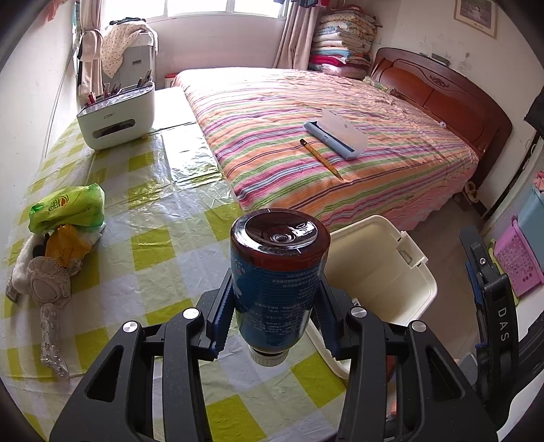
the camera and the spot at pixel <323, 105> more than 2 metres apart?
No

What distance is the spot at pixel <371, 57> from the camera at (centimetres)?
176 centimetres

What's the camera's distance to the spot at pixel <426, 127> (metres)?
0.96 metres

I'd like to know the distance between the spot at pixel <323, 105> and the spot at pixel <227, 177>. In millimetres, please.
533 millimetres

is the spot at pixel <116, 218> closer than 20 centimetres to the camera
No

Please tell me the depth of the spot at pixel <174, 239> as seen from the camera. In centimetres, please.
25 centimetres

